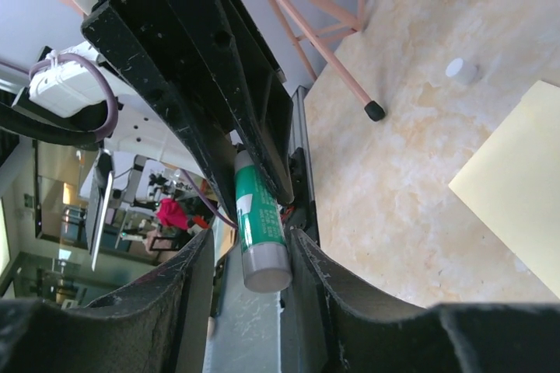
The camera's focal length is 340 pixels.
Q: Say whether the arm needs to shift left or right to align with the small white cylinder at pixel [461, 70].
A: right
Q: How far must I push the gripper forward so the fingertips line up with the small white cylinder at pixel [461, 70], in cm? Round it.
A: 22
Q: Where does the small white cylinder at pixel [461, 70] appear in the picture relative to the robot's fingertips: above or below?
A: above
